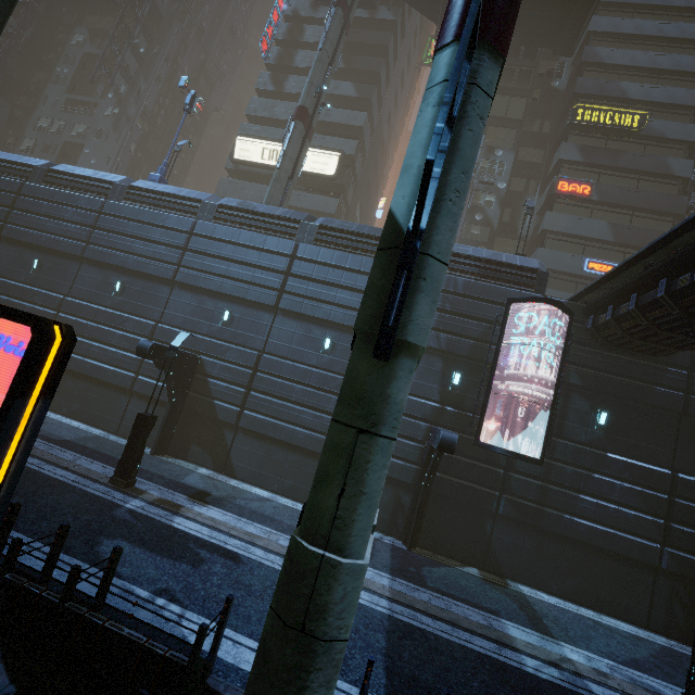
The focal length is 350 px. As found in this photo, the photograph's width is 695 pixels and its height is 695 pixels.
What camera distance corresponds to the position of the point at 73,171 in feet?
70.6

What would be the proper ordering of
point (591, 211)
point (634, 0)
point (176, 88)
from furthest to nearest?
point (176, 88), point (634, 0), point (591, 211)

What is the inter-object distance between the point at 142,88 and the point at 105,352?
38.8m

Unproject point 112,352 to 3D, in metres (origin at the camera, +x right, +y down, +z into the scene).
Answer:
(-12.21, 0.25, 18.05)

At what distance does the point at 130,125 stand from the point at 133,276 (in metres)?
32.3

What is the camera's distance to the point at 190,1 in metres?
42.9

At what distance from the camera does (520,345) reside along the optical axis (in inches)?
603

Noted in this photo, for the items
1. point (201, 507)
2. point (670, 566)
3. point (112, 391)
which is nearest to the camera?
point (201, 507)

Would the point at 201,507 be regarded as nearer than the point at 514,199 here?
Yes

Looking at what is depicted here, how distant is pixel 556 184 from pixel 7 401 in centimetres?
3247

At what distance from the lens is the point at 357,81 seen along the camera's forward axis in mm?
34438

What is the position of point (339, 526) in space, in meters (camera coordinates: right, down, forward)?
(-0.07, 1.62, 3.15)

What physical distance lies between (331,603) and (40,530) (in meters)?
9.08

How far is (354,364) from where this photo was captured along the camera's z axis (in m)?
3.47

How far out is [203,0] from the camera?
4456cm

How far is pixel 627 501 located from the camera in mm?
13664

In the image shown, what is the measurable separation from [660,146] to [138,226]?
36735 millimetres

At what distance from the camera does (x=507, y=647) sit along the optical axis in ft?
30.2

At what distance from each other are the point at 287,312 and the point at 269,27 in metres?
33.6

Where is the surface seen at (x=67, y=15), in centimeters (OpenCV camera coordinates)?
(-3558, -4222, 4422)

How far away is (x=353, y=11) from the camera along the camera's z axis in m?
25.6

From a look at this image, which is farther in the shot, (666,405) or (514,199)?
(514,199)

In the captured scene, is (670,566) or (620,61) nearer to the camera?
(670,566)
